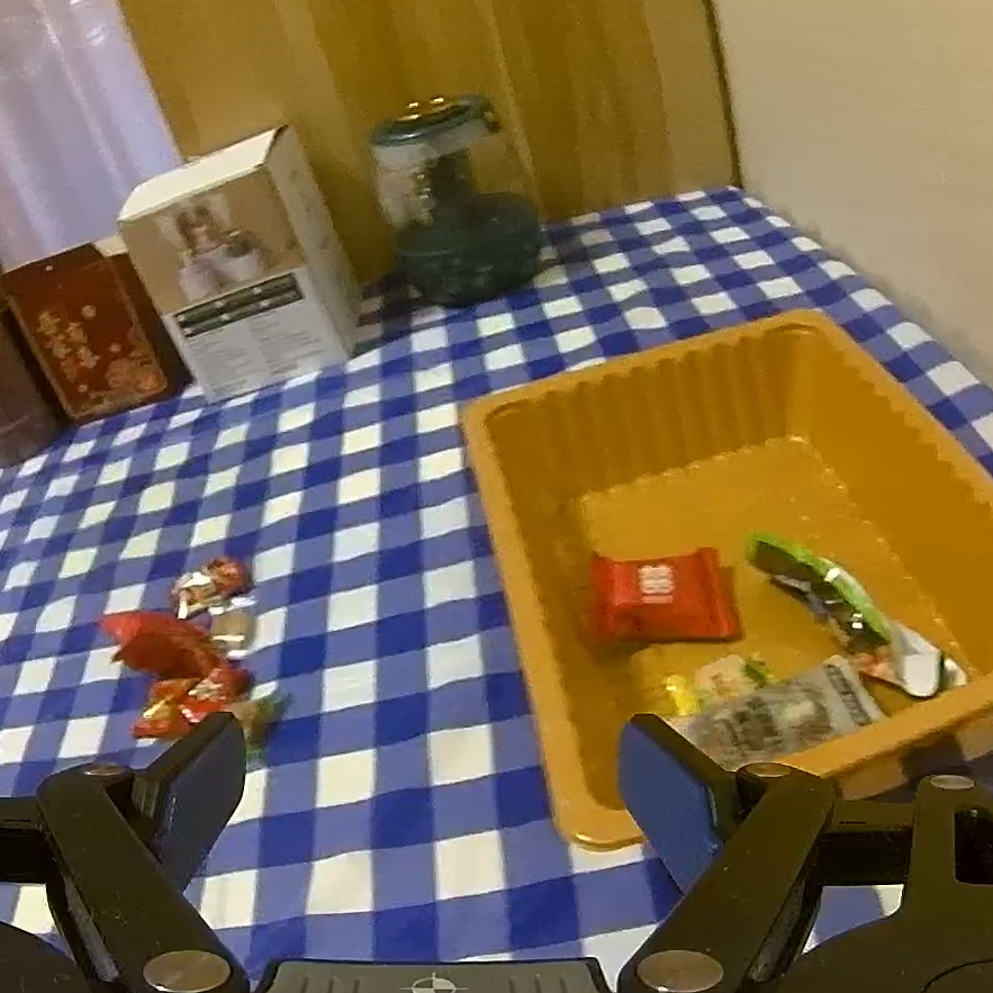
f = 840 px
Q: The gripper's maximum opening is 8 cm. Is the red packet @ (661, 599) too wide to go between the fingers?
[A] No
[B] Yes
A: [A] No
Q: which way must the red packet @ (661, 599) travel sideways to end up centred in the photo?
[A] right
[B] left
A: [B] left
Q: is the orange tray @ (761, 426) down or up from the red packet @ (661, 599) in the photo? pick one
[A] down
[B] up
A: [B] up
